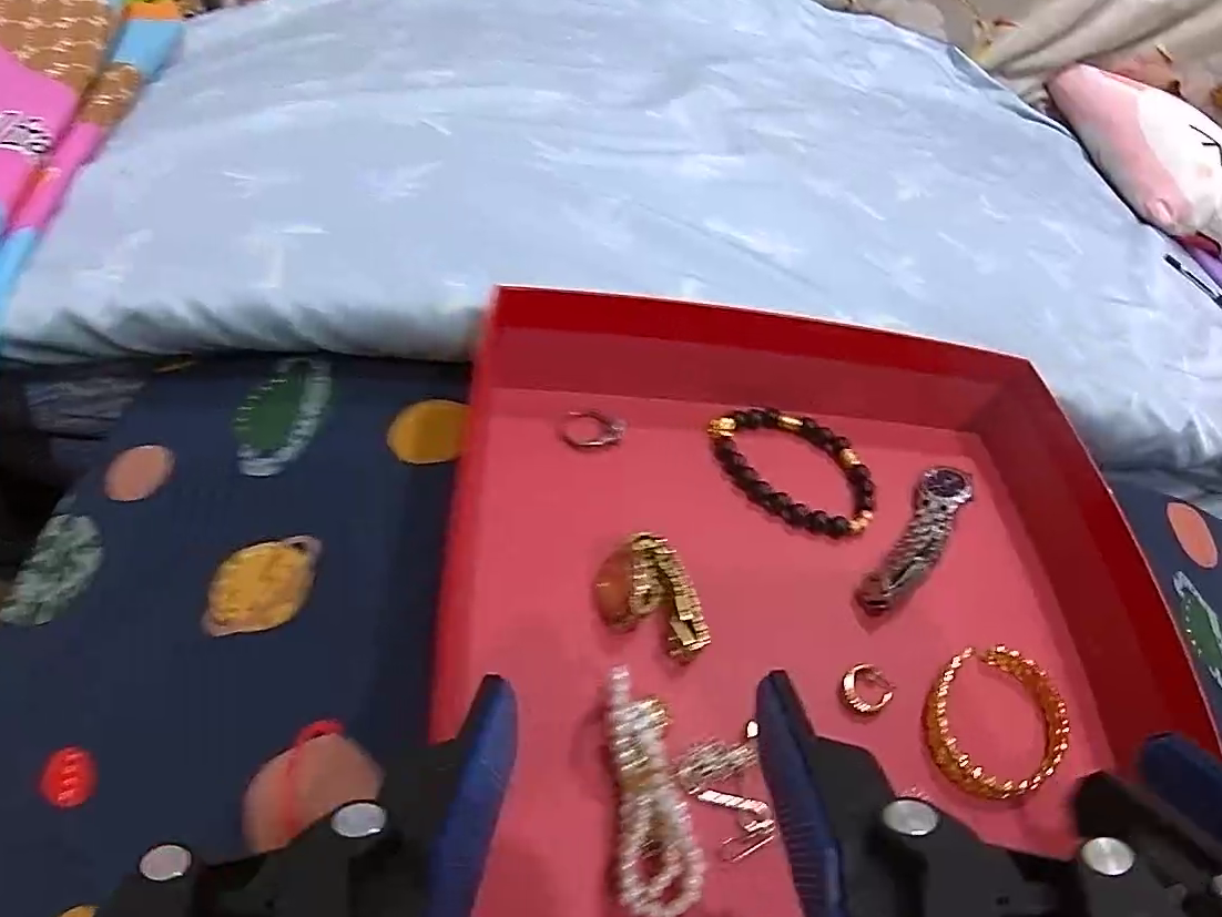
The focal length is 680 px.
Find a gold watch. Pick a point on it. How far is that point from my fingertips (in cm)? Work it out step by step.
Where the fingertips would meet: at (631, 689), depth ≈ 13.1 cm
Gold watch: at (655, 595), depth ≈ 20.9 cm
Ahead = object depth − fingertip depth = 20.9 − 13.1 = 7.8 cm
Right of the fingertips ≈ 0.8 cm
Down from the fingertips ≈ -0.9 cm
Straight-line distance = √(ahead² + right² + down²) = √(7.8² + 0.8² + (-0.9)²) = 7.9 cm
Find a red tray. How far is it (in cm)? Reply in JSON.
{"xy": [1091, 549], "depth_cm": 23.1}
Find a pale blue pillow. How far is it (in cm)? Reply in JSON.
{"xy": [578, 158], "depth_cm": 34.5}
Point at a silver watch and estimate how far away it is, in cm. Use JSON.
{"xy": [922, 535], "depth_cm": 25.3}
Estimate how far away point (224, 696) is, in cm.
17.5
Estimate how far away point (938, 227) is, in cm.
39.0
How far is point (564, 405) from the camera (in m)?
0.269
